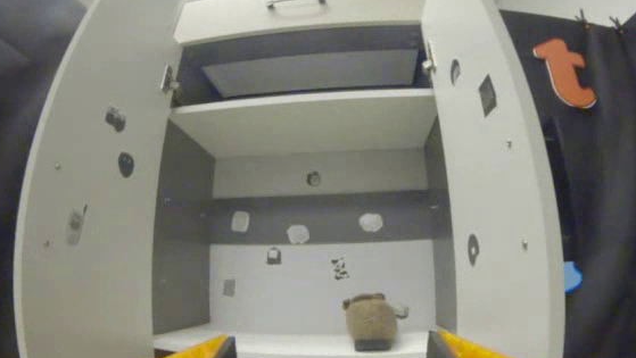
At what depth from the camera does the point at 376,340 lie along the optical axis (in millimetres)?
455

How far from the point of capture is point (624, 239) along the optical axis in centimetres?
72.8

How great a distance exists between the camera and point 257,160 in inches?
34.31

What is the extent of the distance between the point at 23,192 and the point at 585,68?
1.39 m

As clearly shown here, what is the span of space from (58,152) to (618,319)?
1.25 meters

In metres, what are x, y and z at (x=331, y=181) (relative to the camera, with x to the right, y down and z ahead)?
(0.032, 0.006, 0.837)

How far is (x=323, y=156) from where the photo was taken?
2.821ft

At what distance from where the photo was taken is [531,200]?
259mm

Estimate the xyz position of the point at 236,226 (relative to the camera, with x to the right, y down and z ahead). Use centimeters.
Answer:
(-19.1, 12.5, 82.2)

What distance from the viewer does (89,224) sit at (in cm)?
38.2

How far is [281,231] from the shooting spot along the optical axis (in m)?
0.81

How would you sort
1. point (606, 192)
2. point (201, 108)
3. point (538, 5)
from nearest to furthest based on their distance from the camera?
point (201, 108)
point (606, 192)
point (538, 5)

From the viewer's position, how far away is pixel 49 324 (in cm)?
27.8

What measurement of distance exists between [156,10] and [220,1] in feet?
0.65

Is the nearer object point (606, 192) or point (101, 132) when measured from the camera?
point (101, 132)

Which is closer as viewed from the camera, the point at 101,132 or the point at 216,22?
the point at 101,132

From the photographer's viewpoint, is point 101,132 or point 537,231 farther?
point 101,132

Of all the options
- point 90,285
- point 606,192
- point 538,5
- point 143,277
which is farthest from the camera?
point 538,5

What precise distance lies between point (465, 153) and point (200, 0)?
683 millimetres

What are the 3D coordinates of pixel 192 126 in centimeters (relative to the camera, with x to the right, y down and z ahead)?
(-25.5, -12.2, 70.3)

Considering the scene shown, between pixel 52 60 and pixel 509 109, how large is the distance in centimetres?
104.6

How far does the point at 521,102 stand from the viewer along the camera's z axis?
0.27 metres

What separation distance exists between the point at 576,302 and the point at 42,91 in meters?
1.52
